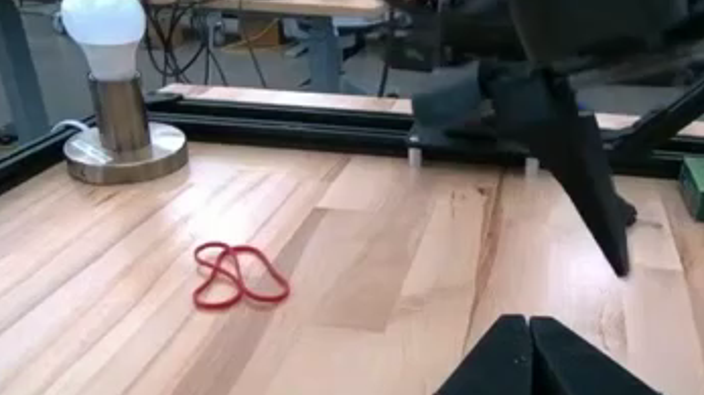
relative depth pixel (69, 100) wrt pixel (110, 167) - 2.495 metres
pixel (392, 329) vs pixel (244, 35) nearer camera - Pixel (392, 329)
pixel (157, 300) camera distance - 0.423 metres
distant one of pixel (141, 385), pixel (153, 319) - Pixel (153, 319)
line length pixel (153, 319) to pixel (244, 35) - 3.293 metres
